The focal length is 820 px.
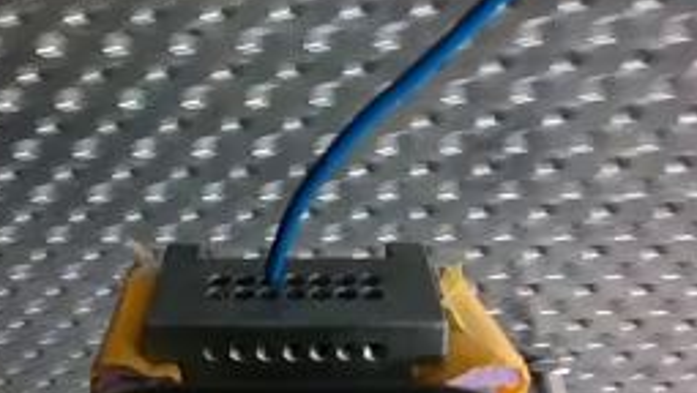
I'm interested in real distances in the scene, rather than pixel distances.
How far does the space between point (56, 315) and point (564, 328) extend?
20.1 centimetres

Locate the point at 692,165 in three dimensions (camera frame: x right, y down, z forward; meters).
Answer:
(0.109, -0.010, 0.274)

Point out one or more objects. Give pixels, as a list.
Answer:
- blue cable [460,36]

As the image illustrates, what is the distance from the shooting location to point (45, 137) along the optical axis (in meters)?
0.262

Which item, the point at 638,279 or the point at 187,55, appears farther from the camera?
the point at 638,279

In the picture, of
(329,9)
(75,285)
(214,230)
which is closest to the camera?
(329,9)

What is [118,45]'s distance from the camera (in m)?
0.241

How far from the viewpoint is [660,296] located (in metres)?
0.316

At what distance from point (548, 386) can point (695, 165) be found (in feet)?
0.362

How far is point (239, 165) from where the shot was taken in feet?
0.895

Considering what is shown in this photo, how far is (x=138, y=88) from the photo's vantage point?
0.251m

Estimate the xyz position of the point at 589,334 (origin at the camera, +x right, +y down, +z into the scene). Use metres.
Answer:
(0.093, 0.054, 0.331)

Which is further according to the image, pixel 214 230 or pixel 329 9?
pixel 214 230

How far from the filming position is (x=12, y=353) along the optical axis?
341 millimetres

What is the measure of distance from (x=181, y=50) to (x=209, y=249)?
8.6cm

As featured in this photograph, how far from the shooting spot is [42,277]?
0.309 metres

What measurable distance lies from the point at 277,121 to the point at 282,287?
15.0 cm

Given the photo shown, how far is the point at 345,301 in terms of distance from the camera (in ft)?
0.370
